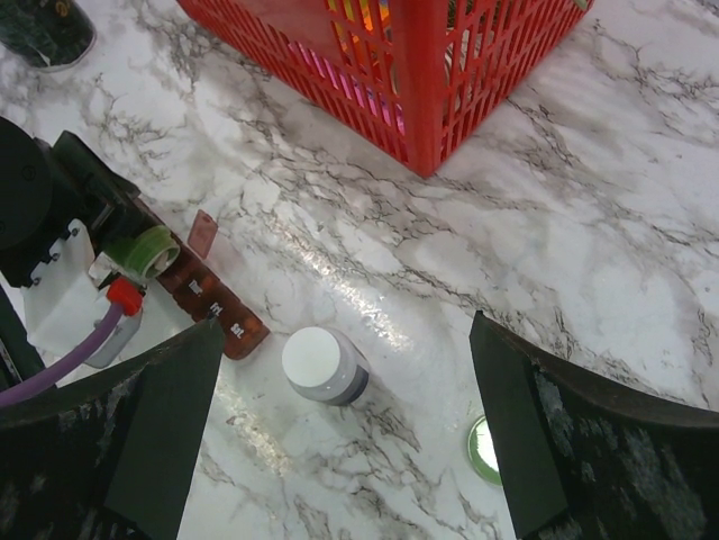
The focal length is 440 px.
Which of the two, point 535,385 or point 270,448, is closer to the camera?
point 535,385

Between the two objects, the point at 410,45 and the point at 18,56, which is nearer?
the point at 410,45

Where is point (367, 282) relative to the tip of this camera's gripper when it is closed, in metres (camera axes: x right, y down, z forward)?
(0.011, -0.010, 0.235)

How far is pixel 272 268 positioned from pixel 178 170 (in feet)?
0.535

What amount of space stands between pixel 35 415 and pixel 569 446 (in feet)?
0.310

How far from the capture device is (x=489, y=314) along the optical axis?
14.07 inches

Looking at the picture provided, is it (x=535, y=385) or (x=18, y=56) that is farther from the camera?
(x=18, y=56)

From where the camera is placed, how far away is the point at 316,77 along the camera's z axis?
0.381m

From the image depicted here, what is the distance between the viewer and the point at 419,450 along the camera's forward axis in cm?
33.1

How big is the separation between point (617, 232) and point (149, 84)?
520 mm

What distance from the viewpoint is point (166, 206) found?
44.8 cm

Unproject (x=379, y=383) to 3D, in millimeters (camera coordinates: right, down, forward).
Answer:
(13, 88, 353)

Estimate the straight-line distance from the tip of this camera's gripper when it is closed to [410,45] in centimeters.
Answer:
17.3

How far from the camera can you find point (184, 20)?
542 mm

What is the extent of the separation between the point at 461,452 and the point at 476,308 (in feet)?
0.366

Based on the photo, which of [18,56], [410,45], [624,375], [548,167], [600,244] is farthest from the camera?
[18,56]

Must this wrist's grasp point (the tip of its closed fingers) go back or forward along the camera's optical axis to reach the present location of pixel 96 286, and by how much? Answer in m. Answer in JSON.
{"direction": "forward", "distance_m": 0.097}

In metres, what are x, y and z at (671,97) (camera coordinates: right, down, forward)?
(0.283, -0.160, 0.399)

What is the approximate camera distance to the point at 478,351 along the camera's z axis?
0.468ft

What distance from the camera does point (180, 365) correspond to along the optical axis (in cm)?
11.7

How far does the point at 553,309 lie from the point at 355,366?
0.553 feet

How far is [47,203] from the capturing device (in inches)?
7.92

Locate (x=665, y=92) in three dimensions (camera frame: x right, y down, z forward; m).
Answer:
(0.279, -0.165, 0.402)

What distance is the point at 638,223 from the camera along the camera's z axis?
1.192ft

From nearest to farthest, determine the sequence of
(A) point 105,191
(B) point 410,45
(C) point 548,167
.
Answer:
(B) point 410,45, (A) point 105,191, (C) point 548,167

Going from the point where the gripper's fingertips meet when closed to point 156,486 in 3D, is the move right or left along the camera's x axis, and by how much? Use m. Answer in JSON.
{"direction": "left", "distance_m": 0.043}

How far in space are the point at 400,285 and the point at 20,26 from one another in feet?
1.695
